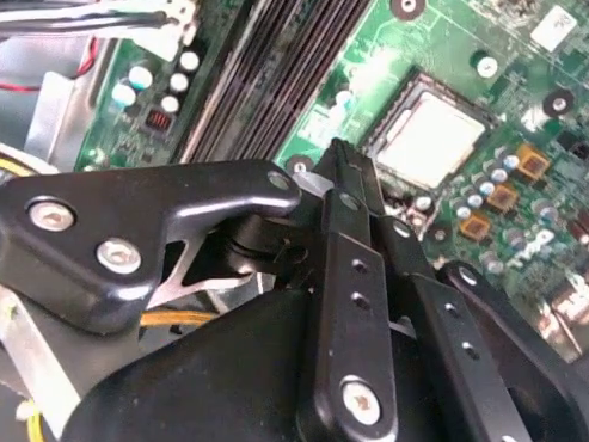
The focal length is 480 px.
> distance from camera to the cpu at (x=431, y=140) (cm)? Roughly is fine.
18 cm.
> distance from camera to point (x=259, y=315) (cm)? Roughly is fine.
8 cm.
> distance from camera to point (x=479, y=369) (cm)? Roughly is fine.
8 cm.
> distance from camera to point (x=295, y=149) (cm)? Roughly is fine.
19 cm.
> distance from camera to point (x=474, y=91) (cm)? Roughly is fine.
18 cm.
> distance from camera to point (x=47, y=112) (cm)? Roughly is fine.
19 cm.
